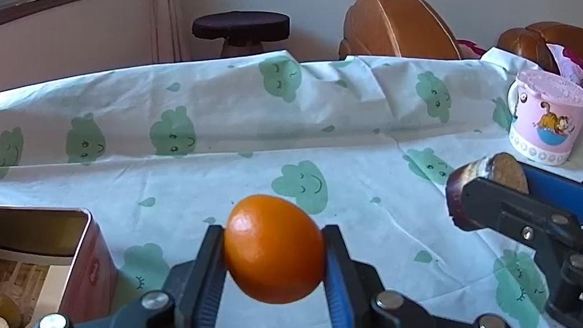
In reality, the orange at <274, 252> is 1.3 in wide.
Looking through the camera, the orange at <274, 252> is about 4.0 in away.
